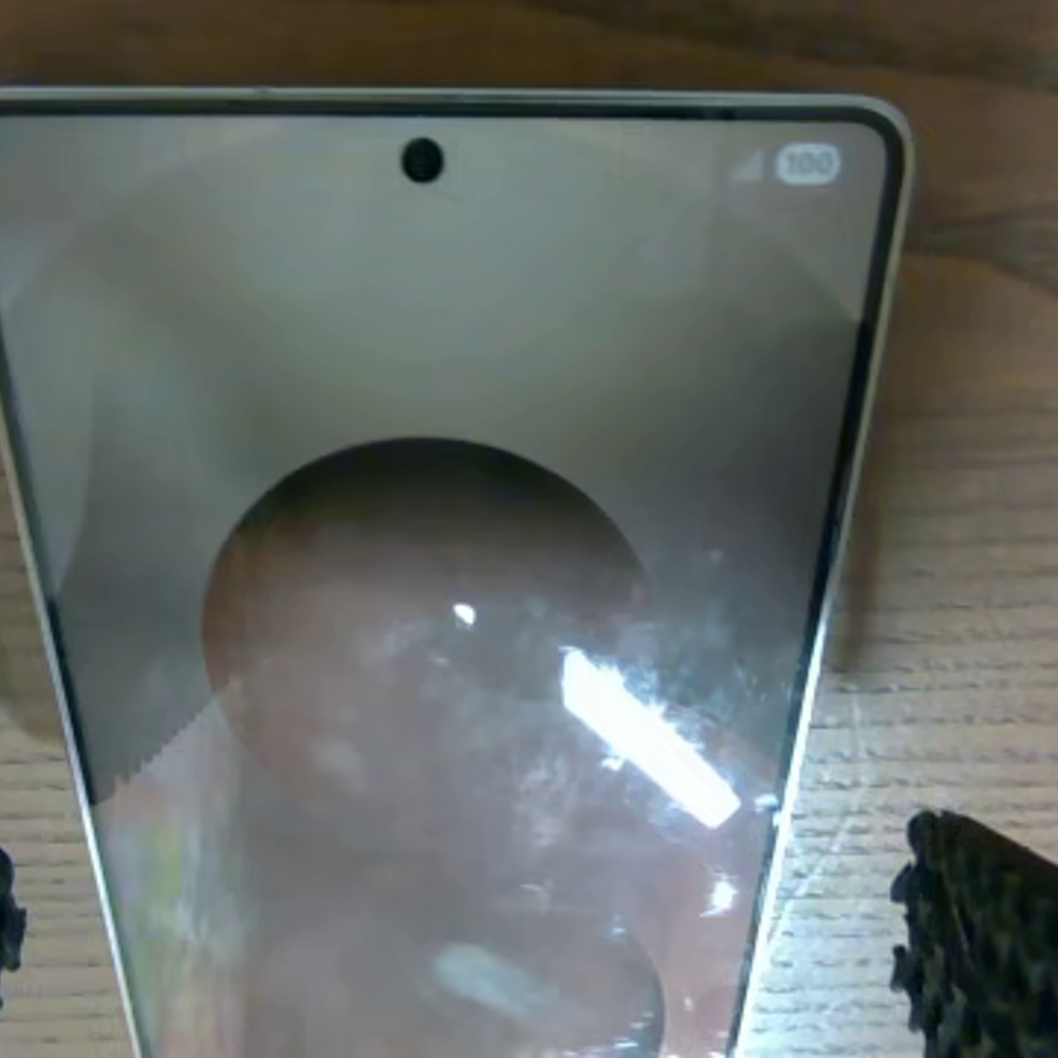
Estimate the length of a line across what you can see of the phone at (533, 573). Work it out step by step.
Real size: about 8.0 cm
Endpoints: (30, 573), (833, 573)
Size in pixels = 833 - 30 = 803 px
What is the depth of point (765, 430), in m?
0.089
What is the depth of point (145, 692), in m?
0.102
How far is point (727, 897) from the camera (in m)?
0.118
